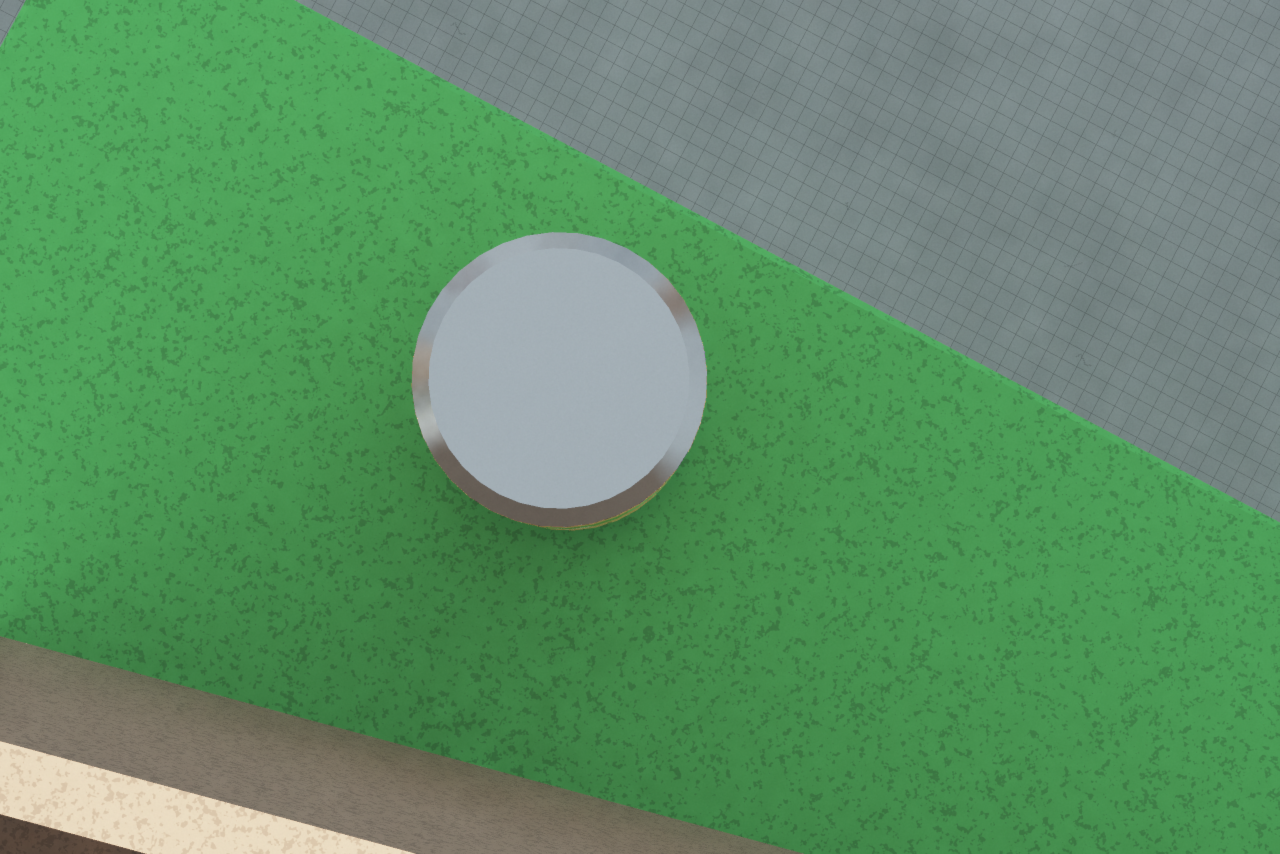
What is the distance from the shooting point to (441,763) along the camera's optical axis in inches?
28.76

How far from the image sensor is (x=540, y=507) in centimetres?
63.4

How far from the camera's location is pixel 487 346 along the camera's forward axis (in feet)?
2.085

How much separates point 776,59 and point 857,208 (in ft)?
0.276

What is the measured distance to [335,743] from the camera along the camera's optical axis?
27.85 inches

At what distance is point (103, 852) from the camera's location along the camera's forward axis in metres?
0.748

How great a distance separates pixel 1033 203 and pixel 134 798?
943mm

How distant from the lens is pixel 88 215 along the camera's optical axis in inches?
29.86

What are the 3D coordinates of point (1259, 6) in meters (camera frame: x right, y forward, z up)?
(0.307, 1.418, 0.208)

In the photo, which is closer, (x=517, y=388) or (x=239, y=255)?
(x=517, y=388)

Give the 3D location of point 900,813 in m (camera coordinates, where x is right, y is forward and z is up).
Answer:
(0.069, 0.753, -0.102)

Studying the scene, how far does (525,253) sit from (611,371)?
0.033 metres

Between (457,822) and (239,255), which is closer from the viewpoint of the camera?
(457,822)

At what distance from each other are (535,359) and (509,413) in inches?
0.52

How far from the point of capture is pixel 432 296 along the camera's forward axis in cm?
75.8

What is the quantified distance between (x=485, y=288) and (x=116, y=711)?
126 mm

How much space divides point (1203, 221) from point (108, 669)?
807mm

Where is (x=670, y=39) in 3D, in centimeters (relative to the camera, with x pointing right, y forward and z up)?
(1.5, 141.5, 19.2)

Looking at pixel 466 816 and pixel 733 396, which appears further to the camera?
pixel 733 396

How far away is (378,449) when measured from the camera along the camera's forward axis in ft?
2.481

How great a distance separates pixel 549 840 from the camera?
0.618 metres
